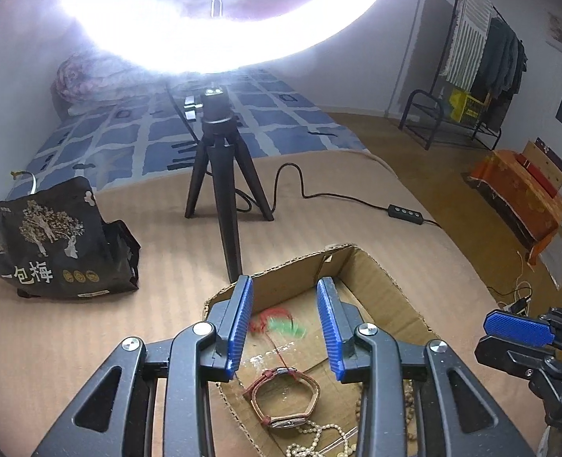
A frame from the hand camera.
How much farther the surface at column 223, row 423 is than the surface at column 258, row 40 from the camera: 2.8 centimetres.
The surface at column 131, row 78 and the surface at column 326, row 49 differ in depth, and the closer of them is the surface at column 131, row 78.
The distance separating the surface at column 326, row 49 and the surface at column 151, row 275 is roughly 164.1 centimetres.
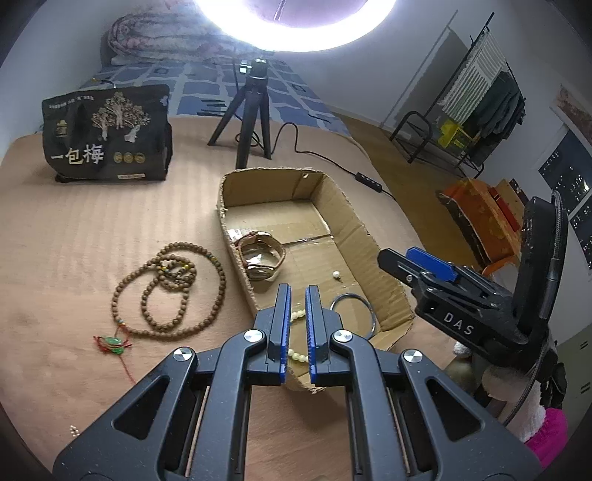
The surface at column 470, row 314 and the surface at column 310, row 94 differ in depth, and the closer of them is the surface at column 470, row 314.
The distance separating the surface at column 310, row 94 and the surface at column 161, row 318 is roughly 96.5 centimetres.
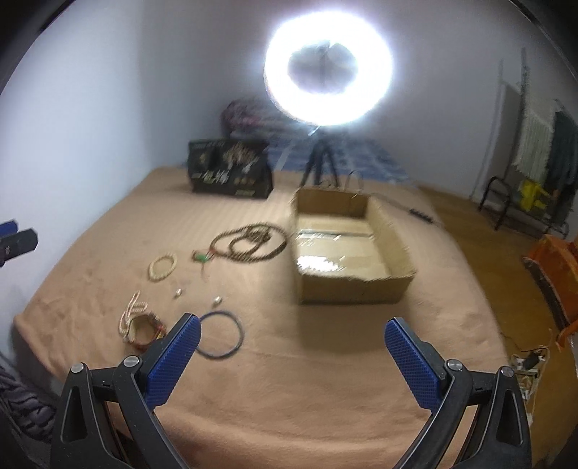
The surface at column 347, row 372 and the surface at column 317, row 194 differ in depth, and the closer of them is the surface at column 347, row 372.
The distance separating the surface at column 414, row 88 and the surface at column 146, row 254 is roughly 193.8 centimetres.
